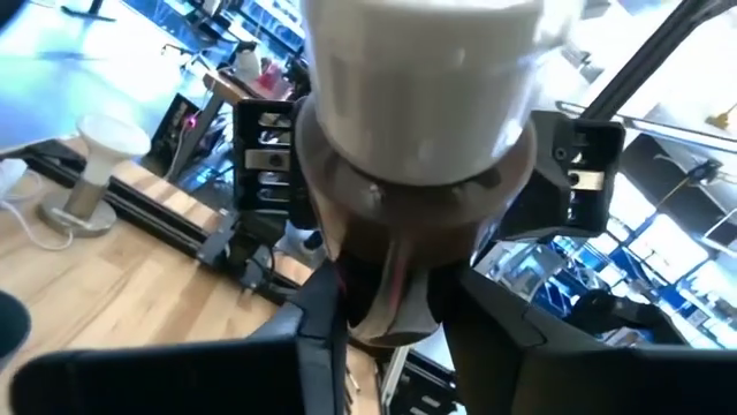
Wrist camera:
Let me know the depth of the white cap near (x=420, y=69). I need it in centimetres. 4.7
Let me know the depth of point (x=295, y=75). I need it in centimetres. 205.8
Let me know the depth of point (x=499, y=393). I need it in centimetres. 6.6
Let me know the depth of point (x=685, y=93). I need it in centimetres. 280.0
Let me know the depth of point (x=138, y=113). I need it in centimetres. 278.1
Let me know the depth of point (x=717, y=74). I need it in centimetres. 255.7
